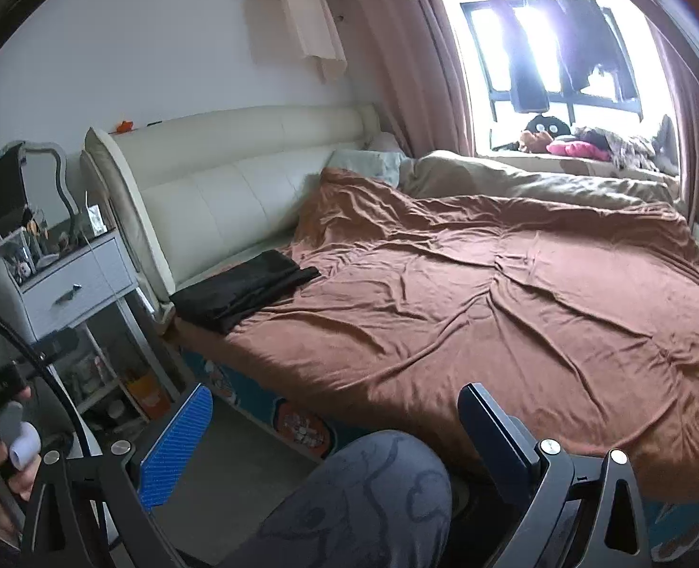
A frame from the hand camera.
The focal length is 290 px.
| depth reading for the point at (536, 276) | 57.8 centimetres. |
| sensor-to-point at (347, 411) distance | 39.5 centimetres. |
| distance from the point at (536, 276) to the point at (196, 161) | 127.0 centimetres. |
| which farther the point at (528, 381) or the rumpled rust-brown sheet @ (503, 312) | The rumpled rust-brown sheet @ (503, 312). |
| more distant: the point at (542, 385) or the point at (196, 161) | The point at (196, 161). |
